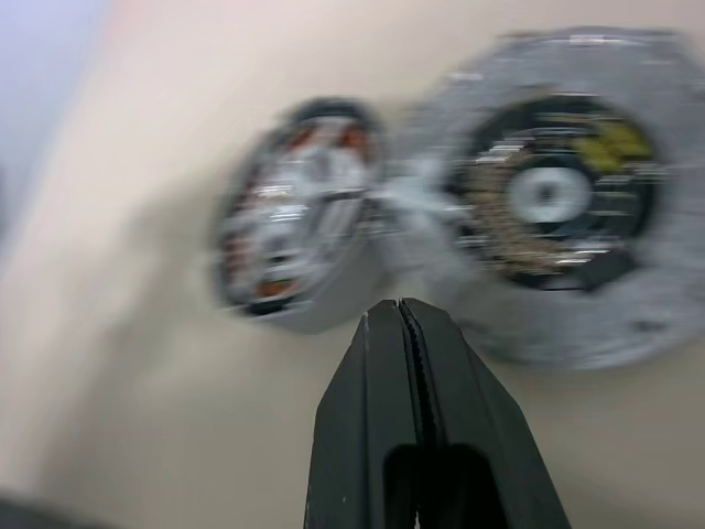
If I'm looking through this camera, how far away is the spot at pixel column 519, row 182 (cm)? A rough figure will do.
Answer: 11
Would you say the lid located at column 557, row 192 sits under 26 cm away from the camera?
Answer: Yes
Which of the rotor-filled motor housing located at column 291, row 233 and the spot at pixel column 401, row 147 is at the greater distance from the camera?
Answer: rotor-filled motor housing located at column 291, row 233
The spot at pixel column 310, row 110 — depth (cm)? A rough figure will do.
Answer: 16
